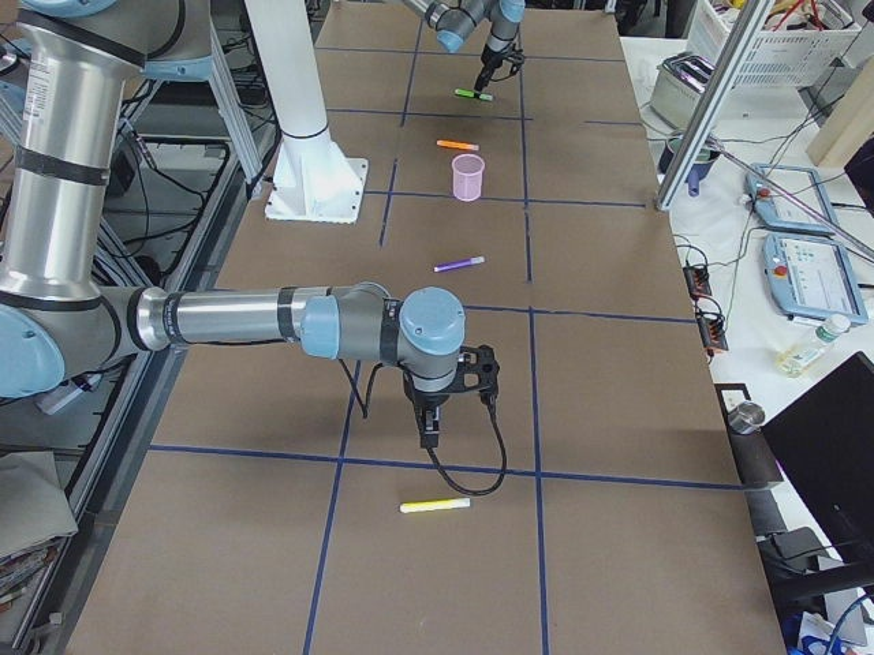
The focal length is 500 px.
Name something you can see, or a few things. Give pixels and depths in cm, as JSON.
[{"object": "black monitor", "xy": [822, 442], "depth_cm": 85.7}, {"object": "aluminium frame post", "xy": [721, 90], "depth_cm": 112.9}, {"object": "white plastic crate", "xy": [798, 42], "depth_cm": 184.4}, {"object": "plastic water bottle", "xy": [807, 347], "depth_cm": 118.1}, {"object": "blue teach pendant tablet", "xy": [788, 202], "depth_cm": 148.2}, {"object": "small metal cup", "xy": [746, 418], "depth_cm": 108.8}]
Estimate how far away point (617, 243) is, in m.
1.38
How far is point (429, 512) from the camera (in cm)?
96.4
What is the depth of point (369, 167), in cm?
154.5
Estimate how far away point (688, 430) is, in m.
1.06
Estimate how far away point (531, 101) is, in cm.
177.1
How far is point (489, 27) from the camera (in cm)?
153.1
